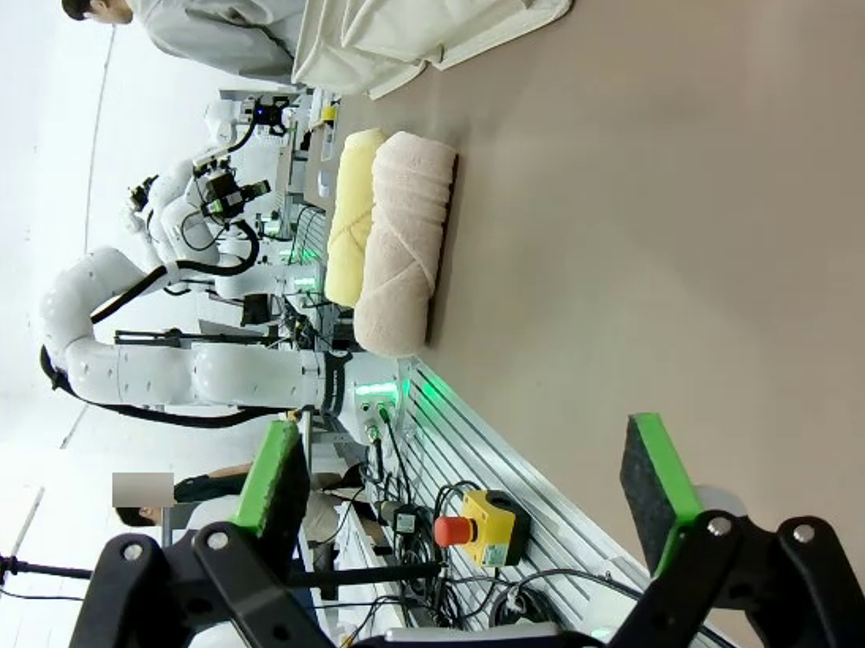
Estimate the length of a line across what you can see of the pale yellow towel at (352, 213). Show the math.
Actual size: about 21.6 cm
Edges: (338, 304), (365, 132)
Size in the image = sqrt((365 - 338)^2 + (304 - 132)^2) = 174 px
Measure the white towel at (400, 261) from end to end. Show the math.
Actual size: about 21.5 cm
Edges: (388, 356), (417, 137)
Size in the image = sqrt((417 - 388)^2 + (356 - 137)^2) = 221 px
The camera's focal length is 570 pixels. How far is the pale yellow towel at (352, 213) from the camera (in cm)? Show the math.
Depth = focal length * actual size / size in the image = 570 * 21.6 / 174 = 70.8 cm
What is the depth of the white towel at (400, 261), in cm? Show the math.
Depth = focal length * actual size / size in the image = 570 * 21.5 / 221 = 55.5 cm
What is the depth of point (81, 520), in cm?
330.4
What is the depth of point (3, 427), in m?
4.006
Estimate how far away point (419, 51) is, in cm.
54.0
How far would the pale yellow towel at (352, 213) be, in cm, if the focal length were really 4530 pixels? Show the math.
Depth = focal length * actual size / size in the image = 4530 * 21.6 / 174 = 562.3 cm
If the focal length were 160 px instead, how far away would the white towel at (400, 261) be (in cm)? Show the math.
Depth = focal length * actual size / size in the image = 160 * 21.5 / 221 = 15.6 cm
